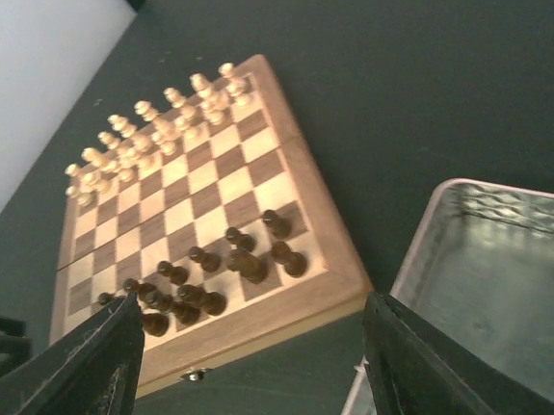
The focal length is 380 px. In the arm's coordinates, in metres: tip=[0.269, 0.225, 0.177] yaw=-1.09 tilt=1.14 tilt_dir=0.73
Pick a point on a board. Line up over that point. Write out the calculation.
Board: pixel (249, 165)
Spot straight below the gripper: (391, 394)
Gap right in the picture: about -0.077 m
Gap up in the picture: about 0.180 m
Picture right, in the arm's axes = (cos(yaw), sin(yaw)) = (cos(-1.09), sin(-1.09)) = (0.462, -0.887)
Picture up, in the arm's axes = (-sin(yaw), cos(yaw)) = (0.887, 0.462)
Move = gap right * picture right + gap up * picture up = -0.077 * (0.462, -0.887) + 0.180 * (0.887, 0.462) = (0.124, 0.151) m
Goal = tip + move = (0.269, 0.225) + (0.124, 0.151) = (0.393, 0.376) m
Length of the move = sqrt(0.124^2 + 0.151^2) = 0.195 m
Lined up before moving (within 0.02 m)? 0.195 >= 0.02, so no
